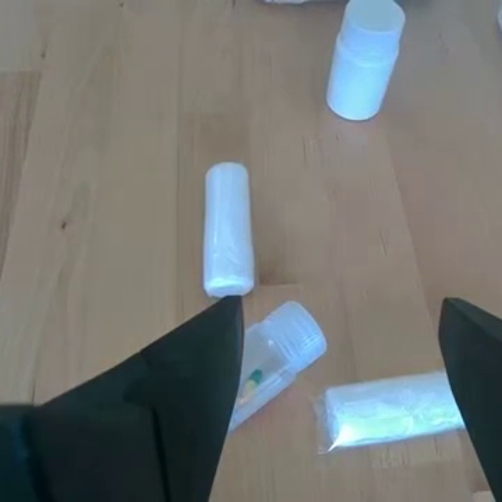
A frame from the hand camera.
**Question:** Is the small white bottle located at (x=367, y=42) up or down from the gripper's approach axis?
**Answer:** up

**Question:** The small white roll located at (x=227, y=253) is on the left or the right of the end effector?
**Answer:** left

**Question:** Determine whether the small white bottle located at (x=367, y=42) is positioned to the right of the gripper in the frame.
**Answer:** yes

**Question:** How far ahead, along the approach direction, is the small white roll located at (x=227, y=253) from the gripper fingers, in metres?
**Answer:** 0.129 metres

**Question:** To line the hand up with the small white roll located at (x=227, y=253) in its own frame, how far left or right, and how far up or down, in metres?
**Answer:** left by 0.049 metres, down by 0.029 metres

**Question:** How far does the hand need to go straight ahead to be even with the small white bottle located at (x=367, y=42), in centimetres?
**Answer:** 19.2 centimetres

